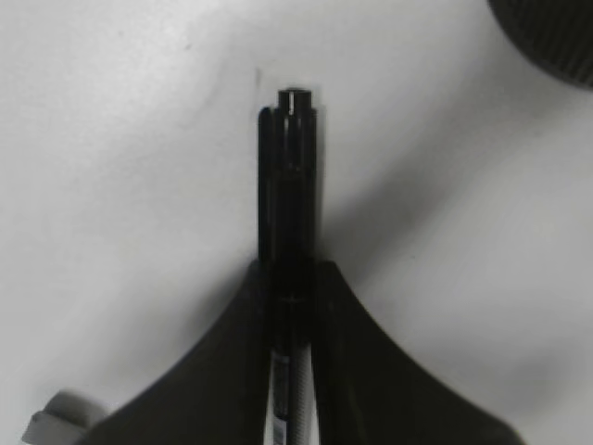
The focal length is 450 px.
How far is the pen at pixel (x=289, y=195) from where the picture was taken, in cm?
10.2 cm

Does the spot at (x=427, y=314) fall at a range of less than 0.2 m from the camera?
yes

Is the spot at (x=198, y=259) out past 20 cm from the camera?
no

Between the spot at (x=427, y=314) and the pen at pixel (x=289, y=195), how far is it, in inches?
1.8 in

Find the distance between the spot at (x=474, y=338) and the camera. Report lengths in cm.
11.7 cm

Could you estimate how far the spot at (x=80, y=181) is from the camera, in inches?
4.0 in

